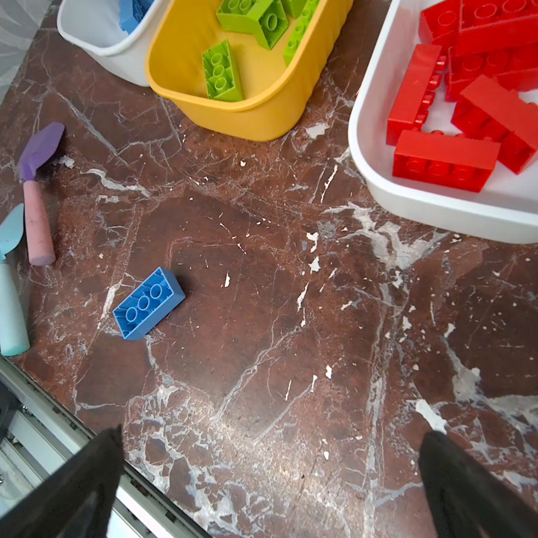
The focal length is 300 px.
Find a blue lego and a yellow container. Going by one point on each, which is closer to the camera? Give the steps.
Blue lego: at (157, 296), depth ≈ 28.8 cm
Yellow container: at (261, 116), depth ≈ 25.7 cm
Compare the depths: 25.7 < 28.8
Answer: yellow container
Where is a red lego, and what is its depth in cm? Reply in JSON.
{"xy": [491, 113], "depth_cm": 20.7}
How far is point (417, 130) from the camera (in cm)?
22.4
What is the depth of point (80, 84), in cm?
43.6
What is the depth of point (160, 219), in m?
0.329
